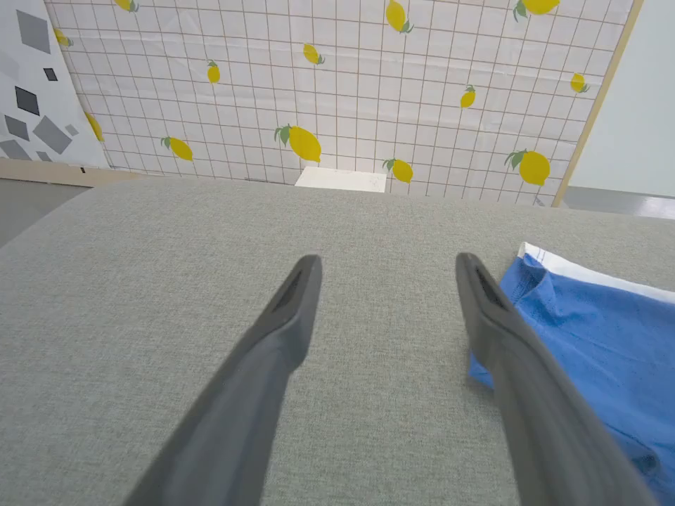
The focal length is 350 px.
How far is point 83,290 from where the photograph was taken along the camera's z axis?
284 millimetres

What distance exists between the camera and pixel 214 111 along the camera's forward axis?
2.858 ft

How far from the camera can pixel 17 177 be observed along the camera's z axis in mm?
1128

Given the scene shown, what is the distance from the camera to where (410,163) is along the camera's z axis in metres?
0.868

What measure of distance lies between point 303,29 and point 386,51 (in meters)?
0.182

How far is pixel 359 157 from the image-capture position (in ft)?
2.897

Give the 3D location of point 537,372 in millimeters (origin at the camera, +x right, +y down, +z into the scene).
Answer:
(42, 25, 69)

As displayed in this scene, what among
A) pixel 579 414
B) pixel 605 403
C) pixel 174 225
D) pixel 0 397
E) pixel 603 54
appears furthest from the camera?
pixel 603 54

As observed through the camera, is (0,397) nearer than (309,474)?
No

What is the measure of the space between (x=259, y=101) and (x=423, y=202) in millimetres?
617

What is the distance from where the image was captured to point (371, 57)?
72.9cm

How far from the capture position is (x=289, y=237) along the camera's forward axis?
325 millimetres

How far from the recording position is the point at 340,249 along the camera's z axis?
31.0 centimetres

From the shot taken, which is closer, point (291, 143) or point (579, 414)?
point (579, 414)

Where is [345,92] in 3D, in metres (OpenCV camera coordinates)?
(0.017, -0.374, 0.787)

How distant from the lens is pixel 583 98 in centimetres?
69.4

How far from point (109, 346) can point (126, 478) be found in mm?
91

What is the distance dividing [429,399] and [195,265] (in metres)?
0.211

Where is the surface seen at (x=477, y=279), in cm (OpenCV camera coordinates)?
(4.1, 0.8, 9.9)

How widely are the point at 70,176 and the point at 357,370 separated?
4.031ft

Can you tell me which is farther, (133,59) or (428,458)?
(133,59)

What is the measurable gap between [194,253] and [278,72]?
0.627 meters

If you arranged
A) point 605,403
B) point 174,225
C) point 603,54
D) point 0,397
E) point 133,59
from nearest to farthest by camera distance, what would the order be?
point 605,403
point 0,397
point 174,225
point 603,54
point 133,59
